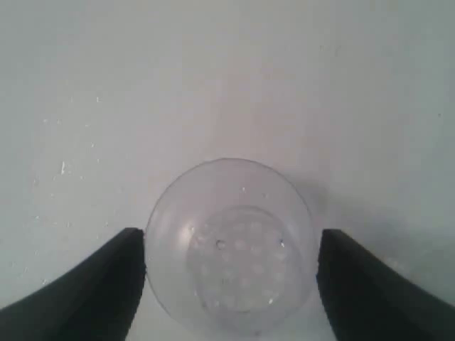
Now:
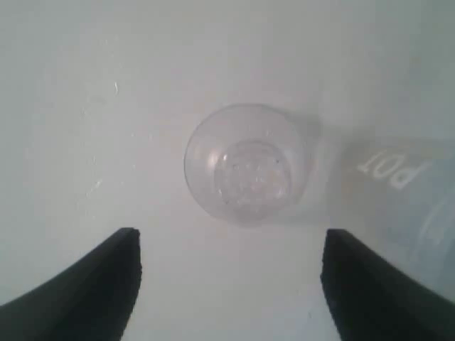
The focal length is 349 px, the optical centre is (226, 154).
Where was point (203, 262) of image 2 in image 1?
out of view
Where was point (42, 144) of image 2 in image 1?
out of view
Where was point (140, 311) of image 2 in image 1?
out of view
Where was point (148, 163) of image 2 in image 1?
hidden
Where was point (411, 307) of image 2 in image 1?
on the gripper
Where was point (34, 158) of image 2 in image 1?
out of view
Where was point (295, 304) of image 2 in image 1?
out of view
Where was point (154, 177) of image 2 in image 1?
hidden
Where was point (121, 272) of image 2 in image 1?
on the gripper
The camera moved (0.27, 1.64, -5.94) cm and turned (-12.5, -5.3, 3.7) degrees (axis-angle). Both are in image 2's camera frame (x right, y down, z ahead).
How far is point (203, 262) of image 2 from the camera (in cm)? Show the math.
Match in image 1: out of view, so can't triangulate
Depth ≈ 26.3 cm
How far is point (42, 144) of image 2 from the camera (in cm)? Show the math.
Match in image 1: out of view, so can't triangulate
Depth ≈ 24.9 cm
